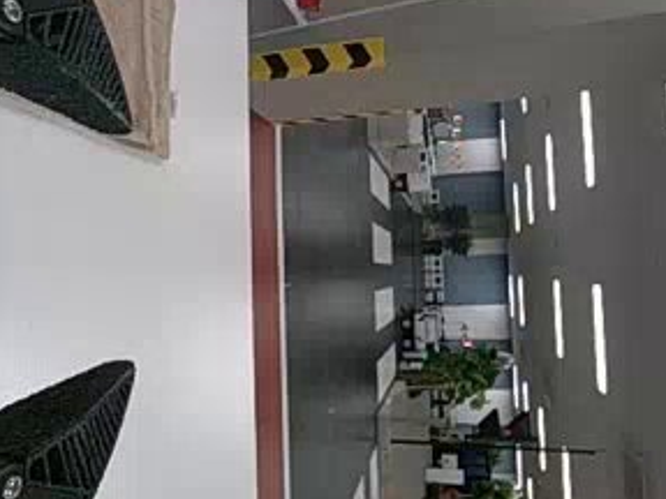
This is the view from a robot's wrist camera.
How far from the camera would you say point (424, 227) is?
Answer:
around 10714 mm
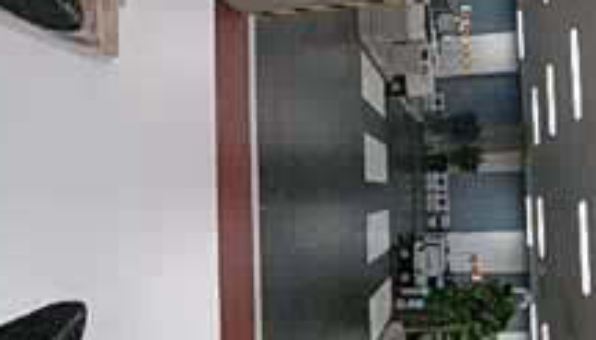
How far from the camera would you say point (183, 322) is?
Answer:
around 563 mm
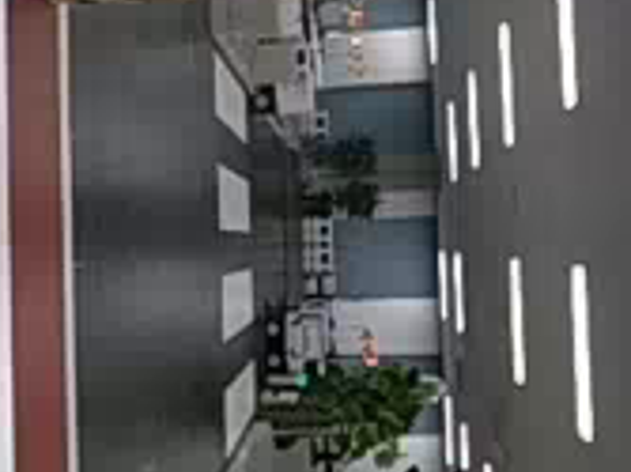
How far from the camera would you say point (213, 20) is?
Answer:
around 6801 mm
